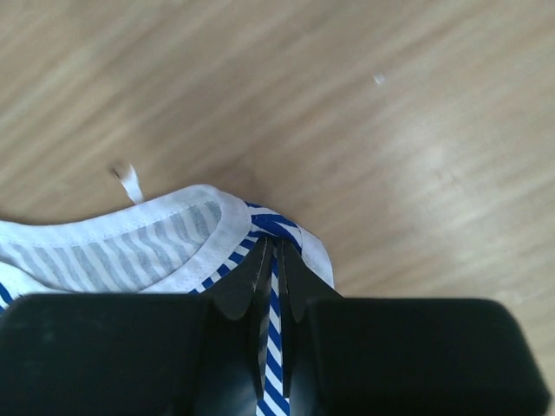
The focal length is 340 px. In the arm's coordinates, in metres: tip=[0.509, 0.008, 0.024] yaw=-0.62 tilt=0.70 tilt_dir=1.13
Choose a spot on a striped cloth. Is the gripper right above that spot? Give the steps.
Striped cloth: at (178, 242)
Where the gripper would land: (274, 244)
Gap right in the image ≈ -0.044 m
Gap up in the image ≈ 0.000 m
Image right, in the arm's axes = (cos(yaw), sin(yaw)) = (cos(-0.62), sin(-0.62)) = (0.814, -0.581)
Image up, in the arm's axes = (-sin(yaw), cos(yaw)) = (0.581, 0.814)
Move = gap right × image right + gap up × image up = -0.044 × (0.814, -0.581) + 0.000 × (0.581, 0.814) = (-0.036, 0.026) m
Goal = tip + move = (0.509, 0.008) + (-0.036, 0.026) = (0.473, 0.034) m
Length of the move = √((-0.036)² + 0.026²) = 0.044 m
Lined up (within 0.02 m)? 0.044 ≥ 0.02, so no
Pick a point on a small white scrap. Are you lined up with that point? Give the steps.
Small white scrap: at (126, 173)
Where the gripper would land: (274, 244)
Gap right in the image ≈ -0.069 m
Gap up in the image ≈ 0.032 m
Image right, in the arm's axes = (cos(yaw), sin(yaw)) = (cos(-0.62), sin(-0.62)) = (0.814, -0.581)
Image up, in the arm's axes = (-sin(yaw), cos(yaw)) = (0.581, 0.814)
Move = gap right × image right + gap up × image up = -0.069 × (0.814, -0.581) + 0.032 × (0.581, 0.814) = (-0.038, 0.066) m
Goal = tip + move = (0.509, 0.008) + (-0.038, 0.066) = (0.471, 0.074) m
Length of the move = √((-0.038)² + 0.066²) = 0.076 m
Lined up (within 0.02 m)? 0.076 ≥ 0.02, so no
